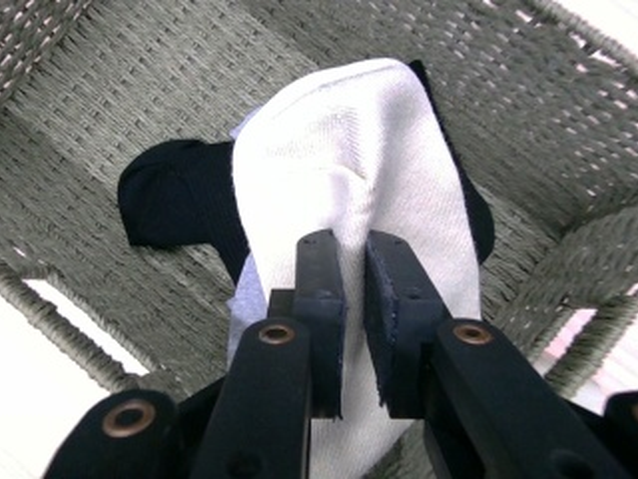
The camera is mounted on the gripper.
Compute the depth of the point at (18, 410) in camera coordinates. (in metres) Around 0.301 metres.
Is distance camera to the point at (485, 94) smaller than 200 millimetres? no
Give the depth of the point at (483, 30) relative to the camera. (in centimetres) Its depth is about 23.3 centimetres.
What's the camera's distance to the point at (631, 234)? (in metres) 0.223 metres.
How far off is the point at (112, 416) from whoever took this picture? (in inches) It's roughly 2.2 inches from the lens.
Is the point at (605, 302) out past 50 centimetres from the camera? no
